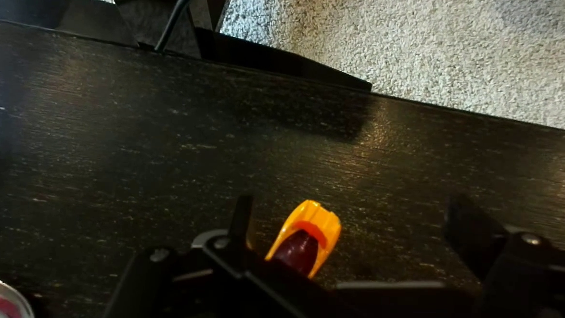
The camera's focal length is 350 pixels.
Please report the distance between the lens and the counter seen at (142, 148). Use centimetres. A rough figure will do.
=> 22 cm
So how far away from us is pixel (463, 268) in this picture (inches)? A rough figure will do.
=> 9 in
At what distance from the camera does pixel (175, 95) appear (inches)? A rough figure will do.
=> 9 in
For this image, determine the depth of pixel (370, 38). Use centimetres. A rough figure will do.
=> 75 cm
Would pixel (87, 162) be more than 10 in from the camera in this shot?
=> nope
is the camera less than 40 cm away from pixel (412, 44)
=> nope
